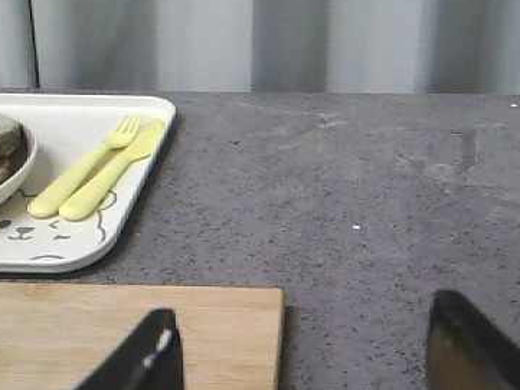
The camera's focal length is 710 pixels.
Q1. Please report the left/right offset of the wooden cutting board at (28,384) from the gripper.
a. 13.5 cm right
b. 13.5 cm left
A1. b

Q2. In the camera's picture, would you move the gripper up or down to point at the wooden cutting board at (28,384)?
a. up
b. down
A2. b

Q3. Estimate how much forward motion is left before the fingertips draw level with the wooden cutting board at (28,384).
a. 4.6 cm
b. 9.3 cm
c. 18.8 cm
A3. c

